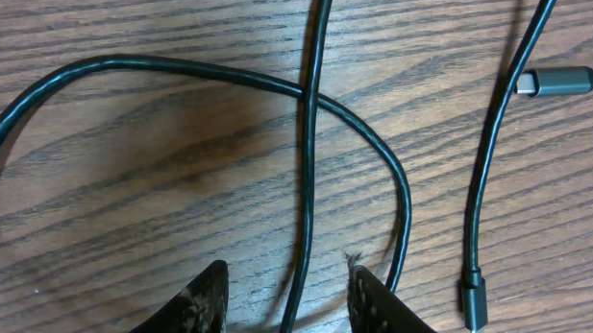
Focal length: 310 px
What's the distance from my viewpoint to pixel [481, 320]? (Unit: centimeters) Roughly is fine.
15 cm
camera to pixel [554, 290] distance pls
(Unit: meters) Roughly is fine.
0.16 m
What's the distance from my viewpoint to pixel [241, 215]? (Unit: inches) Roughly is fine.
5 in
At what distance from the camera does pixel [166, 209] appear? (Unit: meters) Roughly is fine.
0.12 m
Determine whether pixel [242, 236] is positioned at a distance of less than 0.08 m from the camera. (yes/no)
no
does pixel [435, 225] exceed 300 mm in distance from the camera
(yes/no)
no
